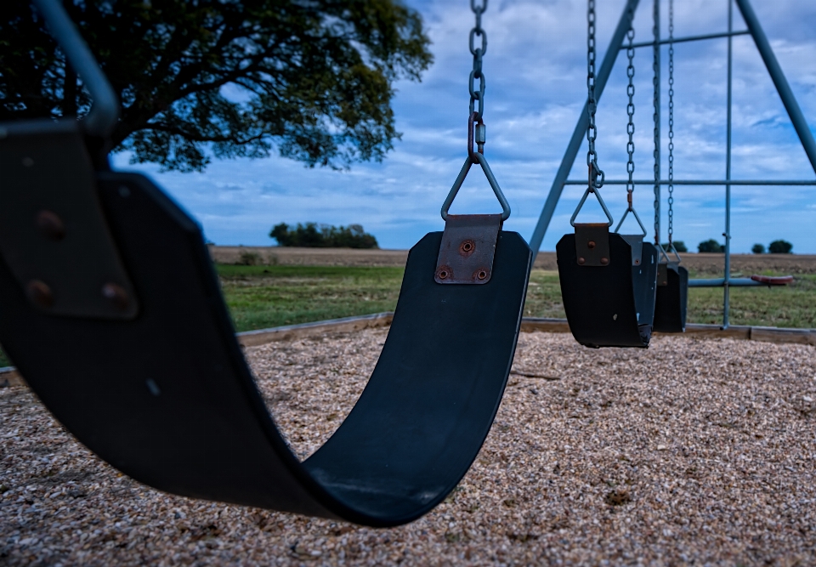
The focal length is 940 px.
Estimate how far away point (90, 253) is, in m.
0.773
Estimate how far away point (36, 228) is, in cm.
77.8
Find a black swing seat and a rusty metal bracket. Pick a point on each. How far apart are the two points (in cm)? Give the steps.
Black swing seat: pixel (609, 294), depth ~ 124.2 cm
Rusty metal bracket: pixel (467, 249), depth ~ 108.1 cm
Gap across the image ~ 20.5 cm
Depth gap = 124.2 - 108.1 = 16.1 cm
Straight-line distance = sqrt(gap across the image**2 + depth gap**2) = sqrt(20.5**2 + 16.1**2) = 26.1 cm
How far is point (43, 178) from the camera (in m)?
0.769
